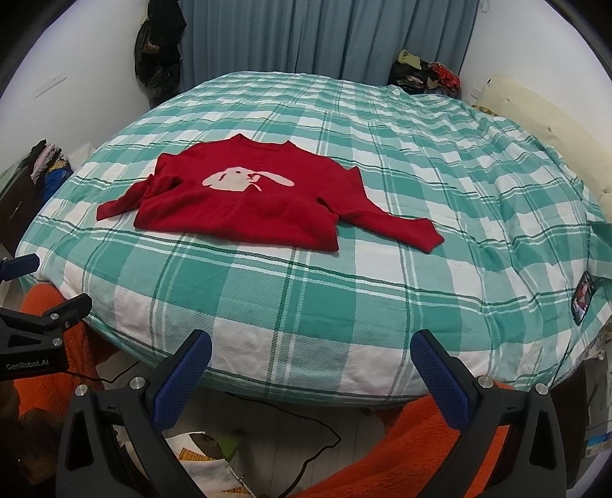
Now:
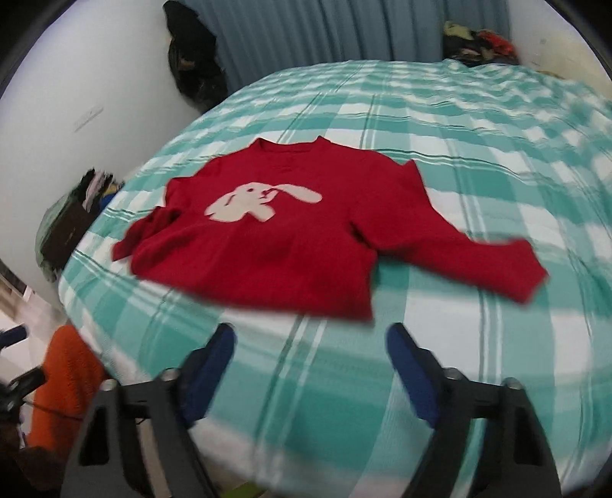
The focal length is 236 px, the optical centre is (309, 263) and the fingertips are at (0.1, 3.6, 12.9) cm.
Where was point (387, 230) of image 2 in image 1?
[342, 205]
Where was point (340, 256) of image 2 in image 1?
[320, 214]
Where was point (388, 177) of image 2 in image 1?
[338, 176]
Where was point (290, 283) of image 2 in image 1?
[288, 229]
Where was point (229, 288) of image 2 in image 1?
[245, 230]
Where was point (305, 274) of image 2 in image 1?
[298, 224]
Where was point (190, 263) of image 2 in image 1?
[206, 215]
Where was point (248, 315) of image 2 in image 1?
[261, 247]
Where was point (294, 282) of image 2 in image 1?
[291, 228]
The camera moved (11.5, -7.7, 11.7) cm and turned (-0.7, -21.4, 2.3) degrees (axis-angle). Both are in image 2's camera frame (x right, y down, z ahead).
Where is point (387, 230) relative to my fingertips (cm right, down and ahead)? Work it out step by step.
Same point in image 1: (342, 205)
Lens distortion: small
Without the rotation = (342, 205) rotated by (0.7, 21.4, -2.3) degrees = (439, 190)
Disparity in x = 439 − 387 = 52 px
Pixels from centre = 439 − 309 = 130 px
Depth = (focal length × move right − pixels from centre × move ahead) ÷ disparity = (236 × 11.5 − 130 × 11.7) ÷ 52 = (2714 − 1521) ÷ 52 = 1193 ÷ 52 = 22.9 cm
Right of the camera ≈ 7.9 cm
Down from the camera ≈ -3.3 cm
Offset = (right, down, depth) − fingertips = (7.9, -3.3, 22.9) − (0.1, 3.6, 12.9) = (7.8, -6.9, 10.0) cm
Would closing now pinch that exact spot? no
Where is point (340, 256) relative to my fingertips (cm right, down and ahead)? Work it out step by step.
Same point in image 1: (320, 214)
Lens distortion: small
Without the rotation = (320, 214) rotated by (0.7, 21.4, -2.3) degrees = (412, 204)
Disparity in x = 412 − 340 = 72 px
Pixels from centre = 412 − 309 = 103 px
Depth = (focal length × move right − pixels from centre × move ahead) ÷ disparity = (236 × 11.5 − 103 × 11.7) ÷ 72 = (2714 − 1205.1) ÷ 72 = 1508.9 ÷ 72 = 21.0 cm
Right of the camera = (x − centre x) × depth ÷ focal length = (340 − 309) × 21.0 ÷ 236 = 2.8 cm
Down from the camera = (y − centre y) × depth ÷ focal length = (256 − 263) × 21.0 ÷ 236 = -0.6 cm
Offset = (right, down, depth) − fingertips = (2.8, -0.6, 21.0) − (0.1, 3.6, 12.9) = (2.7, -4.2, 8.1) cm
Would closing now pinch that exact spot? no
